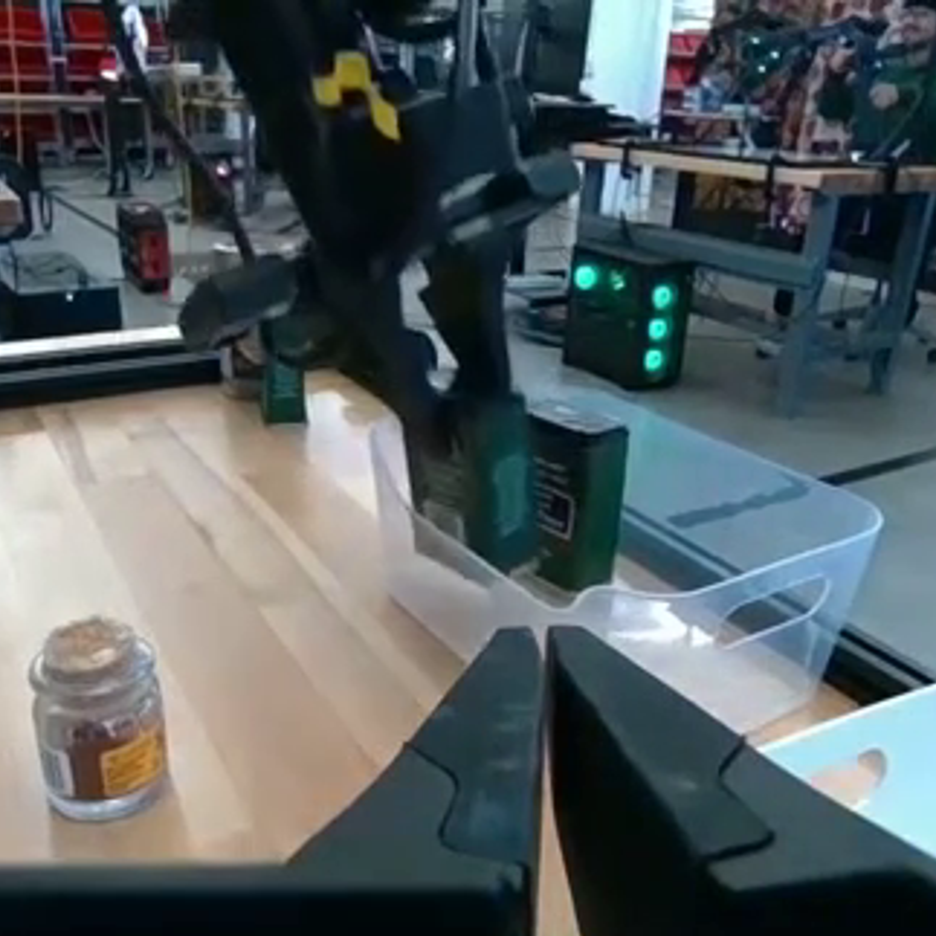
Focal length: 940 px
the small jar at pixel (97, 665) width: 3.8 centimeters.
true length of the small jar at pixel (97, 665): 6.6 centimeters.
